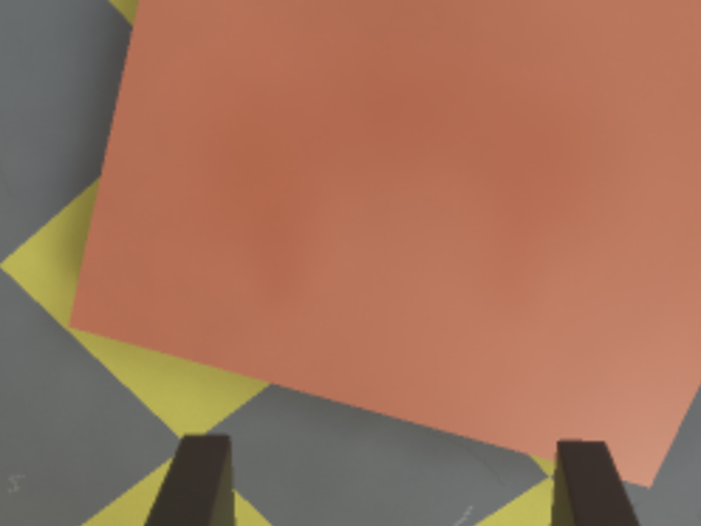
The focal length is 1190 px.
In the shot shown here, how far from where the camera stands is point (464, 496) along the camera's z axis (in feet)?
0.658

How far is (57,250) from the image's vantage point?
18.5 centimetres

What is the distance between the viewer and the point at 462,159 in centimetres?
16.6

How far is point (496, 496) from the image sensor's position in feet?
0.657

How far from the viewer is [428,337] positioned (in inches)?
6.98

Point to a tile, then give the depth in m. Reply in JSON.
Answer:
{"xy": [476, 94], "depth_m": 0.162}

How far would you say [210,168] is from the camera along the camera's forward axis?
0.551 ft

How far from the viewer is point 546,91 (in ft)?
0.530
